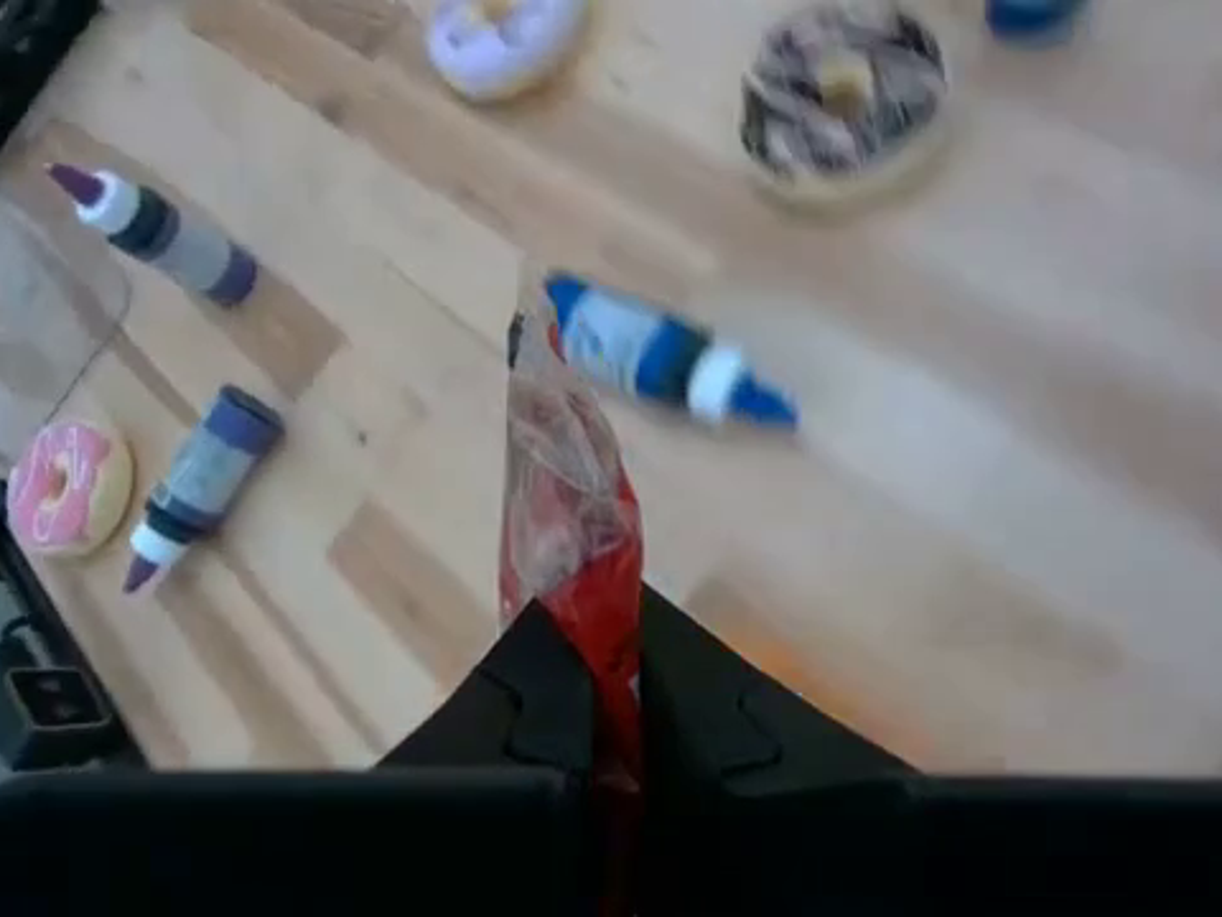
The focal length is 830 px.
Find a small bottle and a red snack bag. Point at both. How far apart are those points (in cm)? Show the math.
Small bottle: at (632, 345), depth ≈ 32.7 cm
Red snack bag: at (571, 561), depth ≈ 9.3 cm
Offset across the image ≈ 7.0 cm
Depth offset = 32.7 − 9.3 = 23.4 cm
Distance = √(offset across the image² + depth offset²) = √(7.0² + 23.4²) = 24.4 cm
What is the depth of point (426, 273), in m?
0.425
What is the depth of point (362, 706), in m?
0.376
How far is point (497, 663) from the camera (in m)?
0.077
